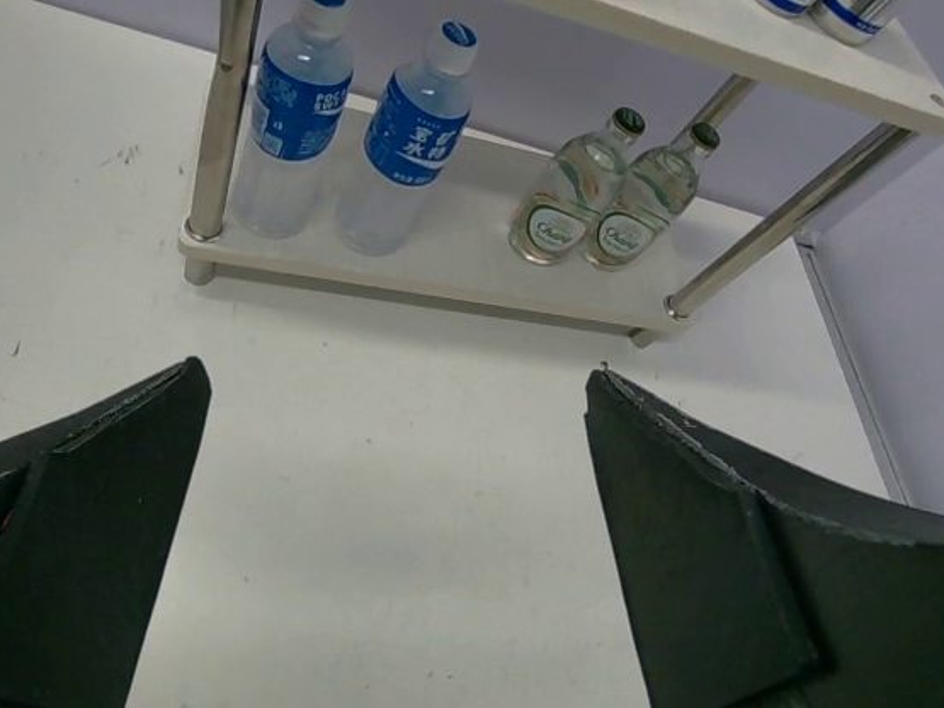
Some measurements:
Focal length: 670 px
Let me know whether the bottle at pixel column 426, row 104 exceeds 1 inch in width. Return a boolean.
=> True
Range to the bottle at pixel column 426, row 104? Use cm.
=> 44.6 centimetres.
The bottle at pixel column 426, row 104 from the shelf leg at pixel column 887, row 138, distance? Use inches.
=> 13.0 inches.
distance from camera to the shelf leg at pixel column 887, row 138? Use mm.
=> 470 millimetres.
